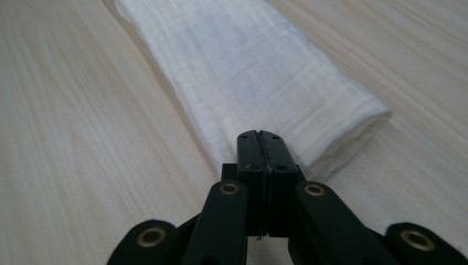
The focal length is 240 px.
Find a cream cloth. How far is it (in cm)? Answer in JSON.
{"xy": [254, 78], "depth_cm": 12.0}
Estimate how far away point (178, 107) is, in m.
0.134
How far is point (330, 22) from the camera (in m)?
0.147
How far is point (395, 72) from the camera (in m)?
0.131
